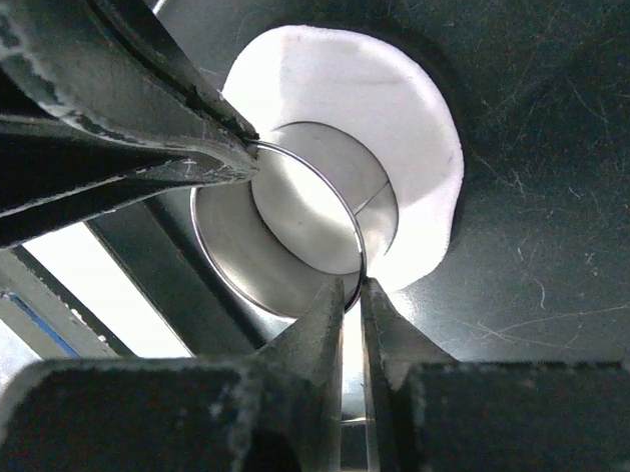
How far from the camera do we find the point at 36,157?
0.326ft

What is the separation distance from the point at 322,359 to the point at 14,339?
0.466 meters

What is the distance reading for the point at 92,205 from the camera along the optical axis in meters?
0.124

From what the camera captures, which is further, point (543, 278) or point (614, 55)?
point (543, 278)

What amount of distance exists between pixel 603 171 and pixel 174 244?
202 mm

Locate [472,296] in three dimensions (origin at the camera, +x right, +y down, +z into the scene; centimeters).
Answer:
(6.0, 2.3, 16.0)

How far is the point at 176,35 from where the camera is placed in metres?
0.173

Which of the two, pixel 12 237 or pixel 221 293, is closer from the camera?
pixel 12 237

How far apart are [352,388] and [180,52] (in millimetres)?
88

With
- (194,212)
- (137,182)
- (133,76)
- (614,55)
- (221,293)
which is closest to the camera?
(133,76)

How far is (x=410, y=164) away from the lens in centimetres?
14.0

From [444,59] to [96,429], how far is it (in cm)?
12.8

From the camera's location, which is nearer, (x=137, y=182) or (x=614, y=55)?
(x=614, y=55)

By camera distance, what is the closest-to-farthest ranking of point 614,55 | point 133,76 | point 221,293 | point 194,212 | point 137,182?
point 133,76 < point 614,55 < point 137,182 < point 194,212 < point 221,293

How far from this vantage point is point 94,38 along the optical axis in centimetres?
6.7

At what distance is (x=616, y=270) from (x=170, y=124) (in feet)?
0.443

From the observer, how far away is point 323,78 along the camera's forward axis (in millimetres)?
142

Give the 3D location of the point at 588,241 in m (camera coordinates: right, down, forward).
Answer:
(0.087, 0.002, 0.128)

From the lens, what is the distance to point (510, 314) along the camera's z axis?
0.155m

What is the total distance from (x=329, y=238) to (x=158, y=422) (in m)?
0.138

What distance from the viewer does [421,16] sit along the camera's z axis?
4.89 inches

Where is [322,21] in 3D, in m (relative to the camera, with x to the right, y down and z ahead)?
(0.003, -0.070, 0.141)

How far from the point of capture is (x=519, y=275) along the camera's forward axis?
14.6cm
